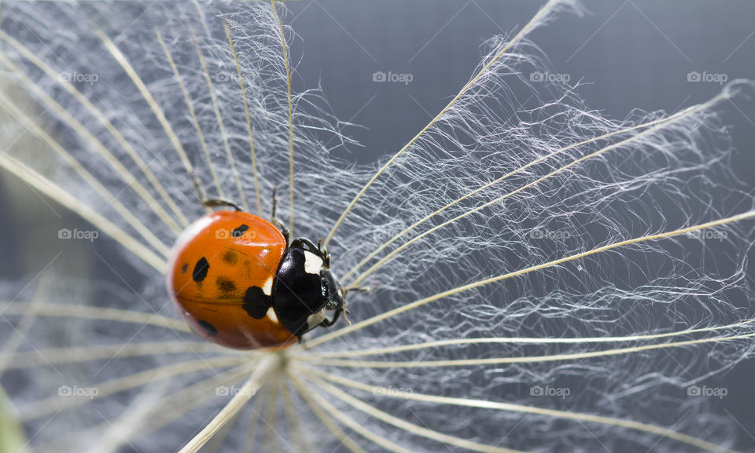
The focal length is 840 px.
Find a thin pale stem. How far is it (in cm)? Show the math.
Pixel: (533, 183)
Edge pixels: (351, 283), (719, 95)
Apparent span = sqrt((719 - 351)^2 + (283 - 95)^2) = 413 px
True span: about 1.4 cm
Depth = focal length * true span / apparent span = 840 * 1.4 / 413 = 2.8 cm
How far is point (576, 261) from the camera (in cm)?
2.9
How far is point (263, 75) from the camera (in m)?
0.031
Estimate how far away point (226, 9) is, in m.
0.032
